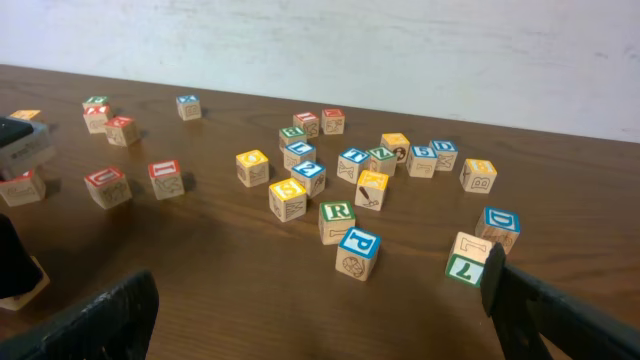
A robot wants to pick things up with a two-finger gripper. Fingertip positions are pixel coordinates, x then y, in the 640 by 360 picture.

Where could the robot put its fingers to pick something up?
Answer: [[261, 198], [317, 210]]

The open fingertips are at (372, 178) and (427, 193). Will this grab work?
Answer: No

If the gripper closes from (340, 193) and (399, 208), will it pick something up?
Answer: Yes

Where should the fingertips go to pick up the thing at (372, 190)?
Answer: [[348, 191], [393, 203]]

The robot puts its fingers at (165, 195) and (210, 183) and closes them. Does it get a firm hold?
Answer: No

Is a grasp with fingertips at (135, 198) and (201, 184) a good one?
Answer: Yes

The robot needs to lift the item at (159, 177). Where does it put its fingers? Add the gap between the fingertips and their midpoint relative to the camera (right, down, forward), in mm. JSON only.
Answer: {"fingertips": [[144, 190], [192, 180]], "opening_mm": 52, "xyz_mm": [-169, 8, 370]}

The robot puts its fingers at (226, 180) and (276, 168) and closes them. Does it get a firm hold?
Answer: Yes

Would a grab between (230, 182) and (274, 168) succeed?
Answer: Yes

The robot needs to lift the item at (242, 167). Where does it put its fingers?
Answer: [[232, 181], [272, 169]]

